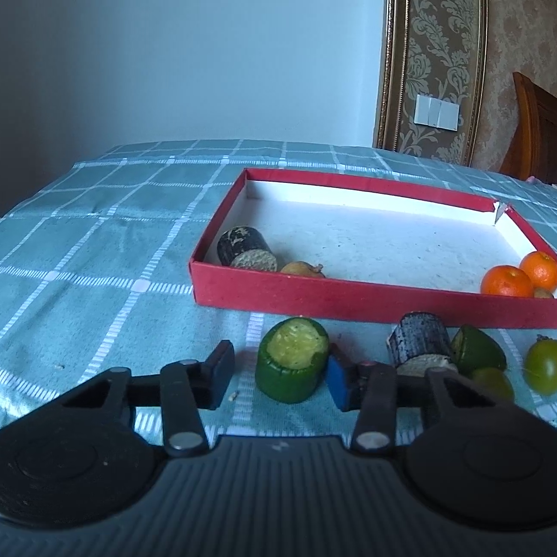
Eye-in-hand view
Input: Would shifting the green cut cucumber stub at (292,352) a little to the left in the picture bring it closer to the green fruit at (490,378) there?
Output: no
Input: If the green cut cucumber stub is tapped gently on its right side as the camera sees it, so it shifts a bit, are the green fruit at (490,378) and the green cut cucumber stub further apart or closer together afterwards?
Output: further apart
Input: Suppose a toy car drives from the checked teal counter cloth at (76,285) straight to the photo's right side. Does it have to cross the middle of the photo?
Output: yes
